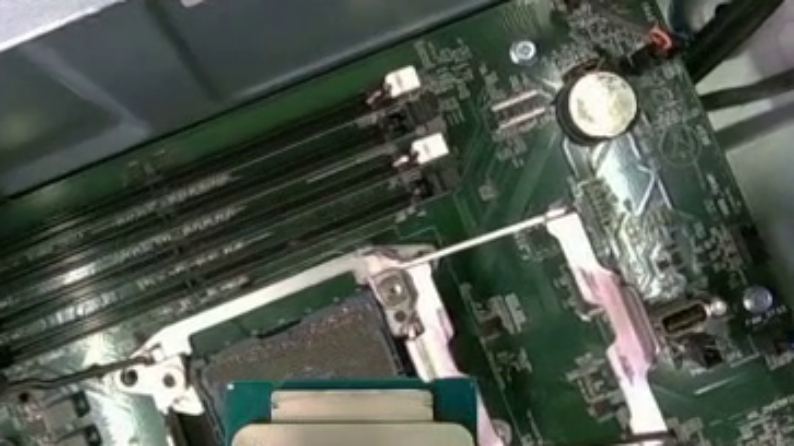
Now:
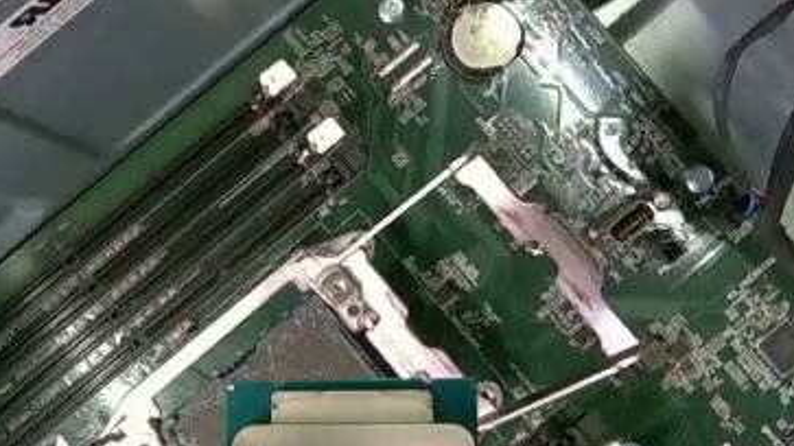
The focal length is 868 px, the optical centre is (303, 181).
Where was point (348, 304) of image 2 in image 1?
[397, 310]
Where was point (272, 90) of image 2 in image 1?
[393, 91]
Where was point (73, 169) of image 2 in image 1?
[190, 104]
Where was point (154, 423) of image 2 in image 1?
[184, 358]
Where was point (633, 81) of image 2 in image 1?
[724, 190]
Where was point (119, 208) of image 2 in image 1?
[215, 153]
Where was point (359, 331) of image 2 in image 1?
[400, 337]
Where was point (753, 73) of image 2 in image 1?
out of view
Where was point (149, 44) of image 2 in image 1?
[311, 15]
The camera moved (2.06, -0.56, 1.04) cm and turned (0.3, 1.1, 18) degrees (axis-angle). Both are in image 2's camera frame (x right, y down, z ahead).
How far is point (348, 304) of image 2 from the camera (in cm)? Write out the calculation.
Same point in image 1: (397, 310)
Lens distortion: small
Without the rotation = (397, 310) rotated by (-0.3, -1.1, -18) degrees = (416, 282)
Shift in x = 416 − 348 = 68 px
Pixels from centre = 416 − 303 = 113 px
Depth = (focal length × move right − pixels from centre × move ahead) / shift = (868 × 2.06 − 113 × 1.04) / 68 = (1788.08 − 117.52) / 68 = 1670.56 / 68 = 24.6 cm
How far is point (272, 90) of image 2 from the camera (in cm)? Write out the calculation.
Same point in image 1: (393, 91)
Lens distortion: small
Without the rotation = (393, 91) rotated by (-0.3, -1.1, -18) degrees = (345, 75)
Shift in x = 345 − 272 = 73 px
Pixels from centre = 345 − 303 = 42 px
Depth = (focal length × move right − pixels from centre × move ahead) / shift = (868 × 2.06 − 42 × 1.04) / 73 = (1788.08 − 43.68) / 73 = 1744.4 / 73 = 23.9 cm
